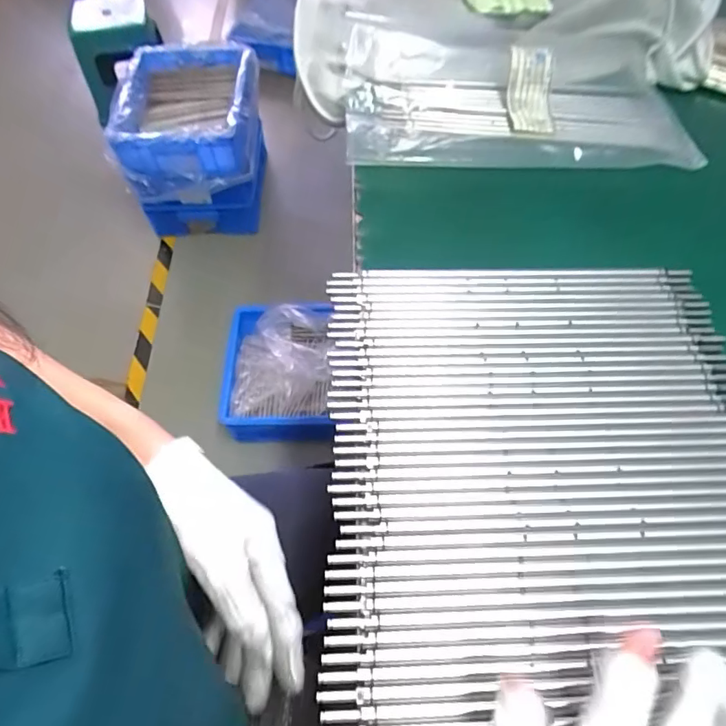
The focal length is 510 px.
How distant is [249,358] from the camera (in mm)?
1129

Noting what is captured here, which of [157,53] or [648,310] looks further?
[157,53]

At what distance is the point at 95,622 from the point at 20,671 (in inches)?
0.94

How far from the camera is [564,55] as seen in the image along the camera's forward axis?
0.504 meters

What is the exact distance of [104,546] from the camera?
0.615 feet

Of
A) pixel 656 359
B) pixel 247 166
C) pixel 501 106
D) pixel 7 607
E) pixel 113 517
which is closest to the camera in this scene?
pixel 7 607

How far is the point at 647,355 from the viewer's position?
0.351 m

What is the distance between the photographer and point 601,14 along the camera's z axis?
502mm

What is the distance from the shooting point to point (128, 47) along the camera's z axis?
132.2 cm

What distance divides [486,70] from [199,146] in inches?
33.13

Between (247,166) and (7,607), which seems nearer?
(7,607)

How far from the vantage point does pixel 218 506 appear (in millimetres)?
280

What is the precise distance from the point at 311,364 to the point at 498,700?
89.7 centimetres

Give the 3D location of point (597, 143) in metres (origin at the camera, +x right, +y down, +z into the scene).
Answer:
(0.216, -0.202, 0.464)

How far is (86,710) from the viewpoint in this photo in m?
0.147

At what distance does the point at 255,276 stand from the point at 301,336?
376 millimetres

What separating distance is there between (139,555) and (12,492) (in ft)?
0.175

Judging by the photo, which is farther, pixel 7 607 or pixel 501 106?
pixel 501 106

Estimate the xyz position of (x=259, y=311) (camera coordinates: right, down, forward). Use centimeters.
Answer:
(-23.3, -11.6, 115.0)

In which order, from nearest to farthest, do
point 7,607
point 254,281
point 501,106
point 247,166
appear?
point 7,607
point 501,106
point 247,166
point 254,281

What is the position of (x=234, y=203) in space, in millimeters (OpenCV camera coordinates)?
(-328, -404, 1304)

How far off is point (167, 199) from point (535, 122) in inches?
41.97

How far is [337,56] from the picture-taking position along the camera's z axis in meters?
0.509
